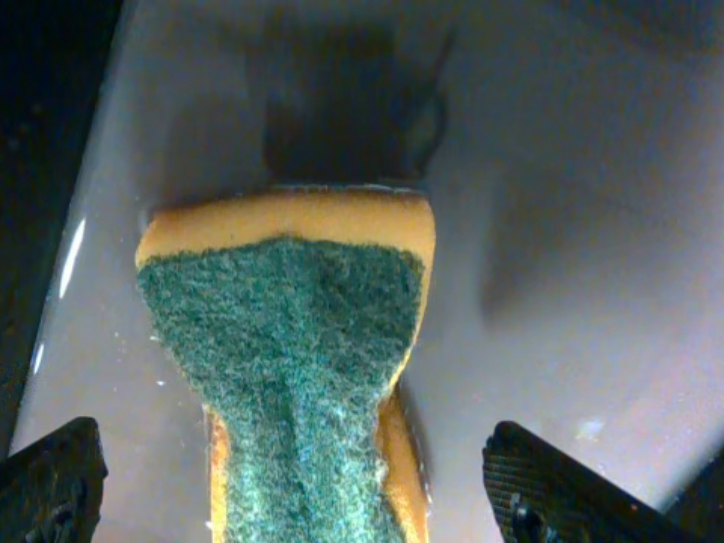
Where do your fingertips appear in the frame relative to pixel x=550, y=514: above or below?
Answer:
Above.
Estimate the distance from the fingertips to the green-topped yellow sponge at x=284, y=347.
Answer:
About 0.8 inches.
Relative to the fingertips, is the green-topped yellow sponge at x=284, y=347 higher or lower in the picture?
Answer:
Higher.
